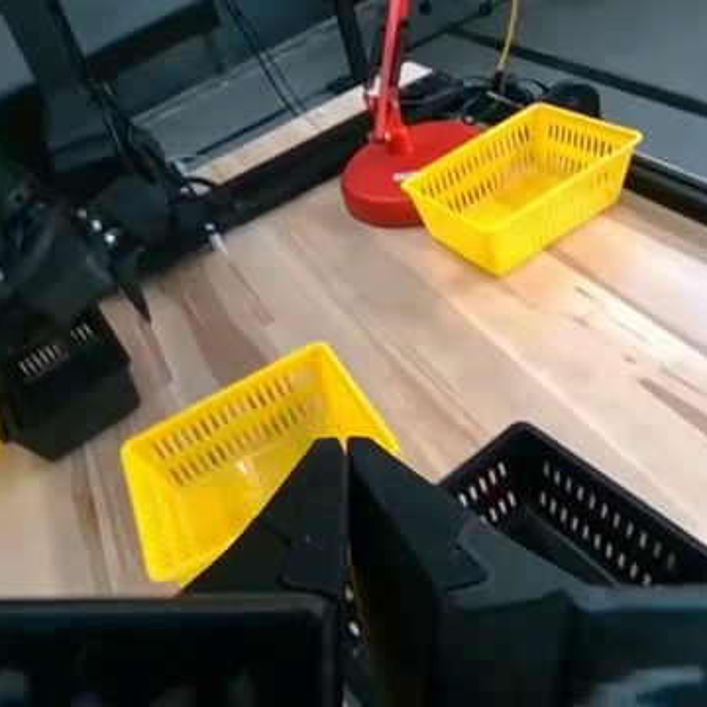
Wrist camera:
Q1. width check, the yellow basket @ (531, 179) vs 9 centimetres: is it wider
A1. Yep.

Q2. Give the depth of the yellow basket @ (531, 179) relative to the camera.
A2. 585 millimetres.

